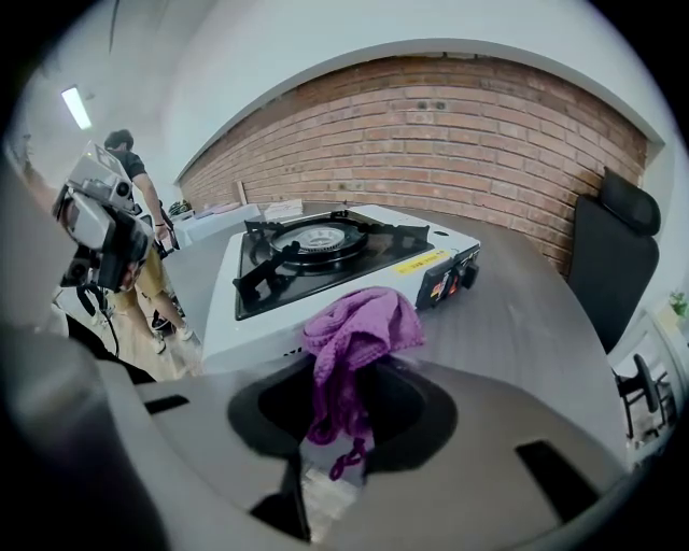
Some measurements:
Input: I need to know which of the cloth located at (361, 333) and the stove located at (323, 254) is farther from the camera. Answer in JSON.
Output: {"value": "stove"}
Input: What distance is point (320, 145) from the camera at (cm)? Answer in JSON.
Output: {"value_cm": 73.1}
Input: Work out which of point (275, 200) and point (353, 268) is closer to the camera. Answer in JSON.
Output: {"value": "point (353, 268)"}
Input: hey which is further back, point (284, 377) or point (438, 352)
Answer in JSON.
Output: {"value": "point (438, 352)"}
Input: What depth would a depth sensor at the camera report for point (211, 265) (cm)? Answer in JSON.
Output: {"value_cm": 36.4}
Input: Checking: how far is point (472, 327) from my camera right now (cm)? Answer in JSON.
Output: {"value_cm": 17.0}
